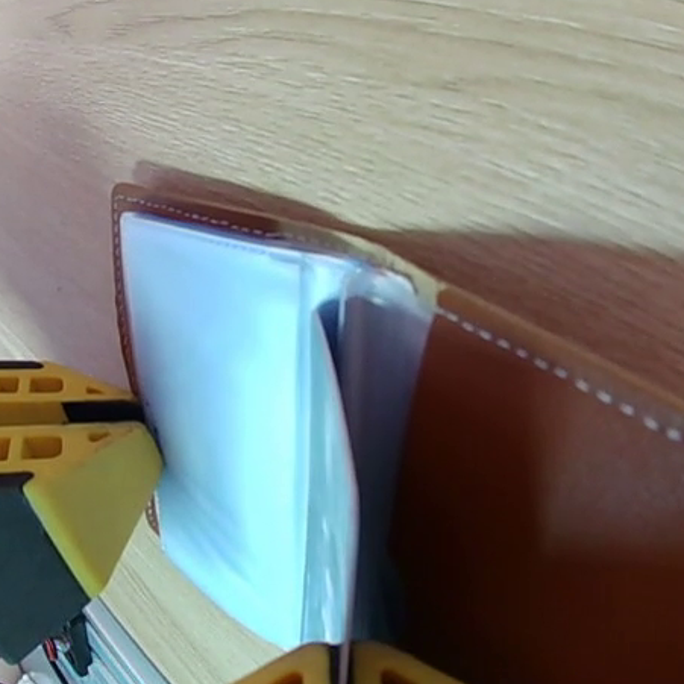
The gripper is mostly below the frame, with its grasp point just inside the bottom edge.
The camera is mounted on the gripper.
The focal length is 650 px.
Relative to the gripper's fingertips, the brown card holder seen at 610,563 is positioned 36 mm to the right, 22 mm up and 0 mm forward.
